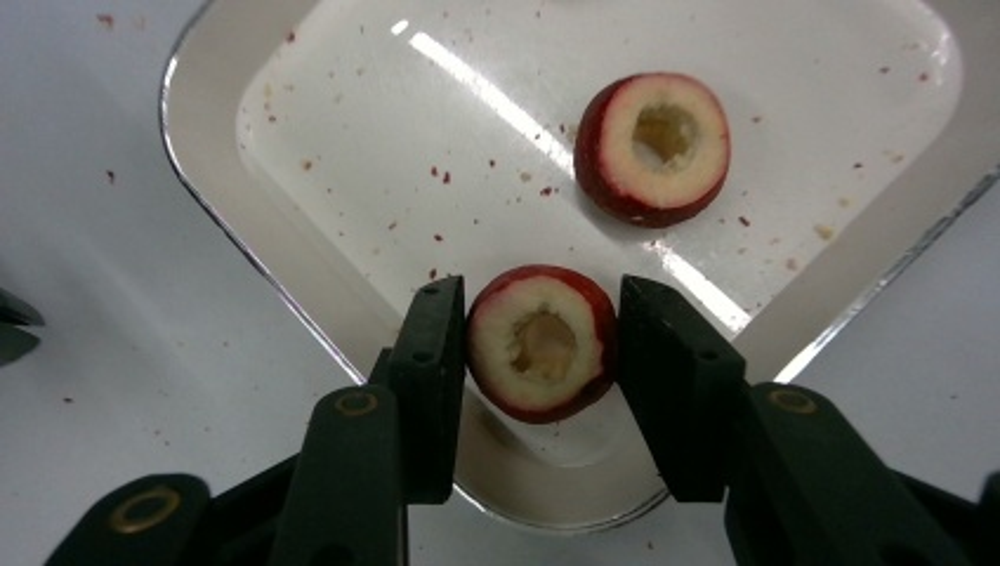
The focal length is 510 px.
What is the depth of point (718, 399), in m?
0.066
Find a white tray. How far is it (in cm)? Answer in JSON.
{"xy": [369, 119], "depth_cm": 13.0}
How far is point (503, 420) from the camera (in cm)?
11.9
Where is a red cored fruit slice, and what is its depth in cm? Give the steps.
Position in the image: (652, 152)
Endpoints: (576, 149), (729, 149)
Size in pixels = 729 - 576 = 153 px
True size ≈ 2.9 cm
Distance from the camera = focal length × true size / size in pixels = 510 × 2.9 / 153 = 9.7 cm
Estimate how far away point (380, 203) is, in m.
0.128
